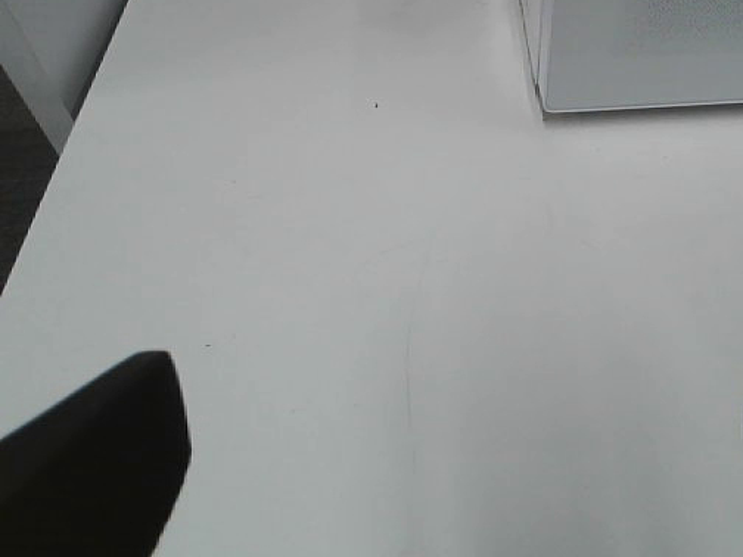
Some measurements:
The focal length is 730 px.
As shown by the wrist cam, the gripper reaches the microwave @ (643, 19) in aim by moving up.
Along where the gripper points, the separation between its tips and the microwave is 386 millimetres.
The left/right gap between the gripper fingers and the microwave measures 117 millimetres to the right.
